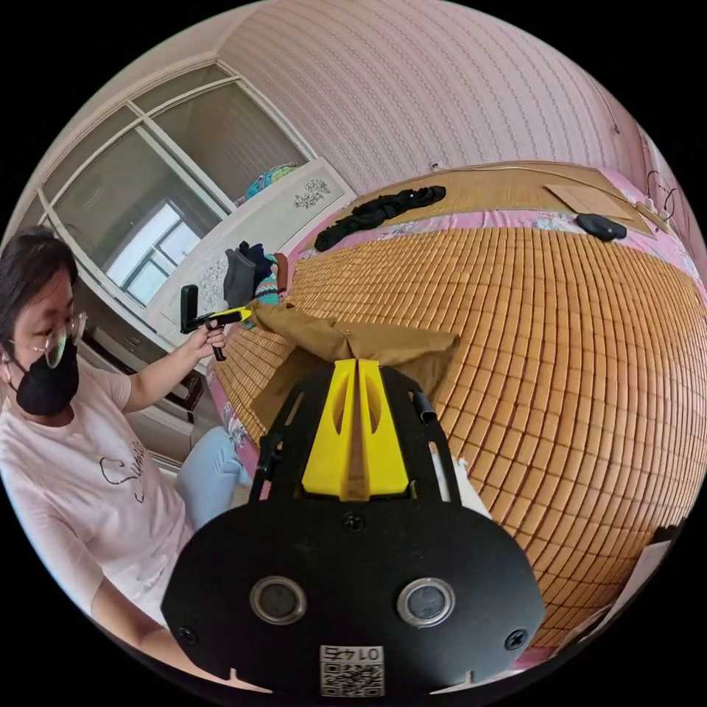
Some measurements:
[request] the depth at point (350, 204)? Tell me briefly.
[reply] That's 139 cm.
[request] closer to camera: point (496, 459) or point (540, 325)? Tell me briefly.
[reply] point (496, 459)
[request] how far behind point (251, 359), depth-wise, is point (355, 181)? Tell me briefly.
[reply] About 66 cm further away.
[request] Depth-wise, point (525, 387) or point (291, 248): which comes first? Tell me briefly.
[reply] Point (525, 387), by the look of it.
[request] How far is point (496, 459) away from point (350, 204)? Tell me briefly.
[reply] About 183 cm apart.
